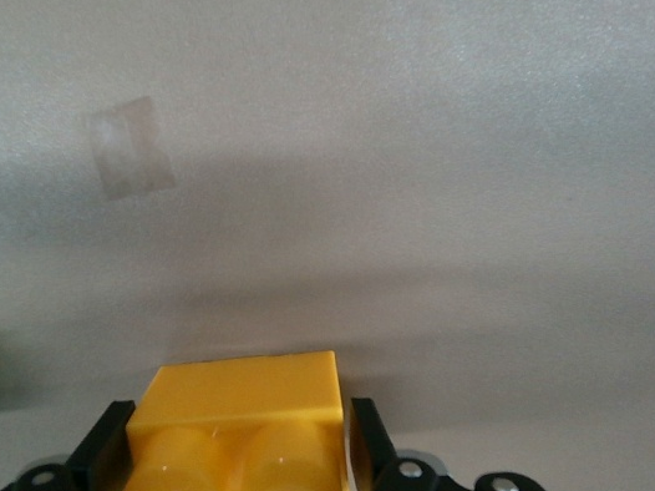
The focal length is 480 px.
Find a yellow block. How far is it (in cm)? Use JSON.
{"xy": [229, 433], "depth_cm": 13.3}
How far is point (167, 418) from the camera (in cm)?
13.6
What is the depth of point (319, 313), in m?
0.164
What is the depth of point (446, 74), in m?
0.147
